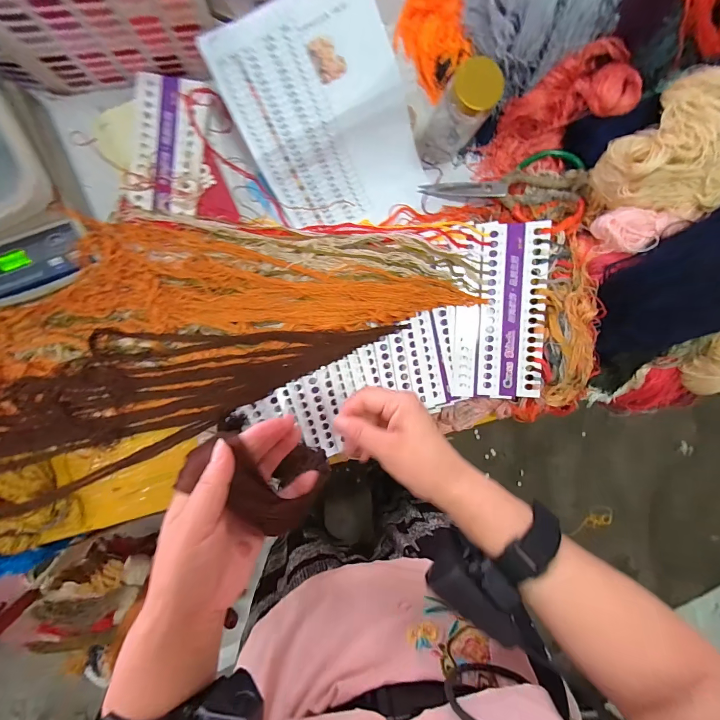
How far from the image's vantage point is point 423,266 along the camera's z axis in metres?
0.53

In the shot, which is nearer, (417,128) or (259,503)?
(259,503)

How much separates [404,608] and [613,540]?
1269 mm

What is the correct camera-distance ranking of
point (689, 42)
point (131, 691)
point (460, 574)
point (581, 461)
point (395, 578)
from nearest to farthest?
1. point (131, 691)
2. point (460, 574)
3. point (395, 578)
4. point (689, 42)
5. point (581, 461)

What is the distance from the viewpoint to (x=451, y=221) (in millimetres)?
542

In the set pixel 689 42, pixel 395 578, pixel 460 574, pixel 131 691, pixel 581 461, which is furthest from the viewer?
pixel 581 461

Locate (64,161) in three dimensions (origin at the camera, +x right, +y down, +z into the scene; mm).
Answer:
(-391, -263, 488)

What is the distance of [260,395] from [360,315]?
0.18 meters

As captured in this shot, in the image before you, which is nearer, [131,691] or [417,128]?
[131,691]

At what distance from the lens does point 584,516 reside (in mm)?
1237

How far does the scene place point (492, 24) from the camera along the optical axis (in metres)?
0.46

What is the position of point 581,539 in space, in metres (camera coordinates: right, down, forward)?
(0.747, 0.605, 1.247)

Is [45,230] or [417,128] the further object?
[417,128]

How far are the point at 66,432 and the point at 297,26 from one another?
598mm

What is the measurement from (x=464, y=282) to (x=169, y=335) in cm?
41.9

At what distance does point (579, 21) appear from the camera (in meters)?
0.43

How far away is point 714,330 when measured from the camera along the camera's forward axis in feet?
1.47

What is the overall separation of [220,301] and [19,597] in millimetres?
1170

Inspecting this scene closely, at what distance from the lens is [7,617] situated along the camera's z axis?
954mm

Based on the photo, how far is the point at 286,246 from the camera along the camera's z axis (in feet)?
1.70

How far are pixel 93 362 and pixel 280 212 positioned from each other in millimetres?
332

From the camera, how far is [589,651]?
0.25 meters

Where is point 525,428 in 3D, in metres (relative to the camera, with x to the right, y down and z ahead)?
(0.541, 0.224, 1.208)
